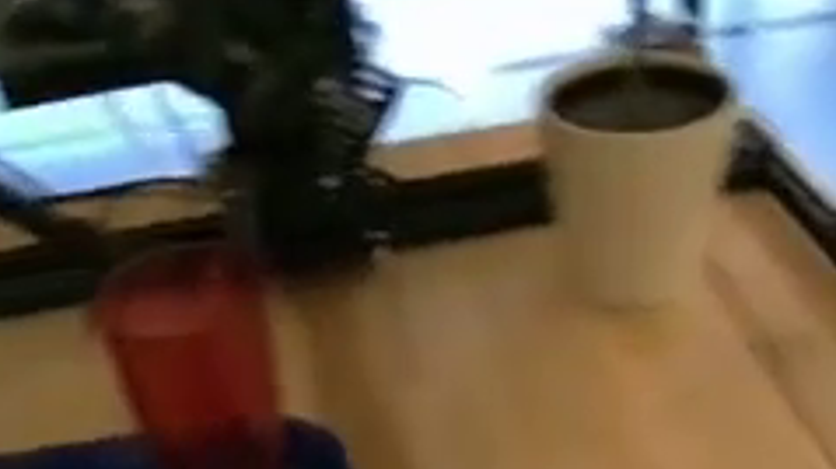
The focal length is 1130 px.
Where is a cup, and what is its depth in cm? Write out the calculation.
Position in the image: (183, 295)
Edge pixels: (133, 411), (279, 390)
Size in the image = sqrt((279 - 133)**2 + (411 - 390)**2) = 148 px
Physical size ~ 7.6 cm
Distance = focal length * physical size / size in the image = 1130 * 7.6 / 148 = 58.0 cm
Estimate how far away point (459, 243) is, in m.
0.888
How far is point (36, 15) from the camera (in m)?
1.178
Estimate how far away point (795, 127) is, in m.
2.864
